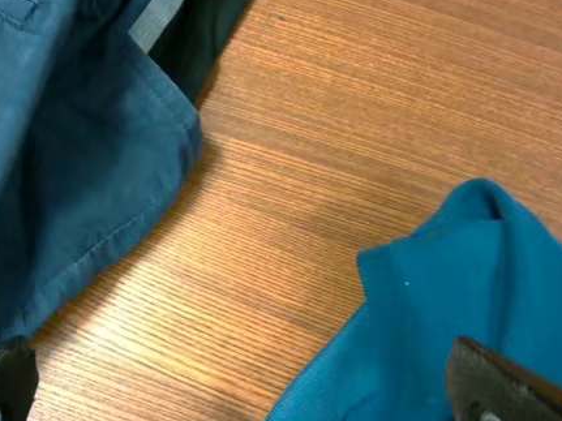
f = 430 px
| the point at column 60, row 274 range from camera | 19.0 cm |
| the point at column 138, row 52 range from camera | 21.4 cm |
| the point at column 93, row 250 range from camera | 19.7 cm |
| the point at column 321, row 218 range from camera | 24.8 cm |
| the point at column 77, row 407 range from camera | 20.1 cm |
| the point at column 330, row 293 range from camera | 23.6 cm |
